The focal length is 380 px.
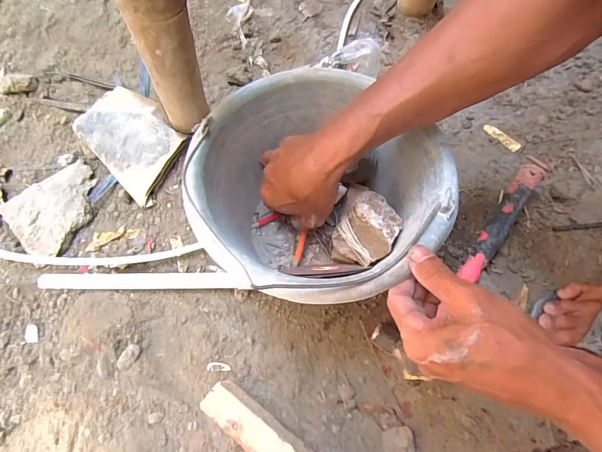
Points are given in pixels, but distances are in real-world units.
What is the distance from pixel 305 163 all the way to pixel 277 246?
0.158 metres

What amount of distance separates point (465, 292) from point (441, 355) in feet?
0.160

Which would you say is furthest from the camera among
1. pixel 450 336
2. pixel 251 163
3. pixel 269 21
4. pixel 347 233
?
pixel 269 21

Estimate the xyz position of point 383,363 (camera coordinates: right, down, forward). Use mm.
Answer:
(100, 168, 461)

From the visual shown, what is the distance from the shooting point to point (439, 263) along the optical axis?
0.999ft

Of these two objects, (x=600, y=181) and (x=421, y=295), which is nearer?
(x=421, y=295)

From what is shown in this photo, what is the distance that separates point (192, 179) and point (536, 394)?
315 millimetres

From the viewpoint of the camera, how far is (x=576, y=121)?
1.834ft

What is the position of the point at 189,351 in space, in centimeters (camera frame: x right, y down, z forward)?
(-14.1, 15.9, 47.9)

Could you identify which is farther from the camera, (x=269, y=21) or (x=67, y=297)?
(x=269, y=21)

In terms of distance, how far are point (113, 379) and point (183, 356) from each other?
88 millimetres

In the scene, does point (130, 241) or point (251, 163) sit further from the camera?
point (130, 241)

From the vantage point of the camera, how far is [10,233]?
52.7 centimetres

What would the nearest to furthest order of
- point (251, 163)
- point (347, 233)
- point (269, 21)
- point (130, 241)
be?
point (347, 233) < point (251, 163) < point (130, 241) < point (269, 21)

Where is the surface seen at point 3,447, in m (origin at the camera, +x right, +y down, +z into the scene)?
(-0.353, 0.263, 0.449)

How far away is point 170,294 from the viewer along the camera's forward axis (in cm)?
50.6

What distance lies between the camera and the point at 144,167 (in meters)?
0.539

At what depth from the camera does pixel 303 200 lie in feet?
1.227

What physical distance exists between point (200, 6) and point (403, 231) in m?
0.550

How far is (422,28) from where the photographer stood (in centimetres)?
64.8

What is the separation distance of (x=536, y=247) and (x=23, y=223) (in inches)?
27.73

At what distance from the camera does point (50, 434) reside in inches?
17.80

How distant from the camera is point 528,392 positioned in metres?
0.238
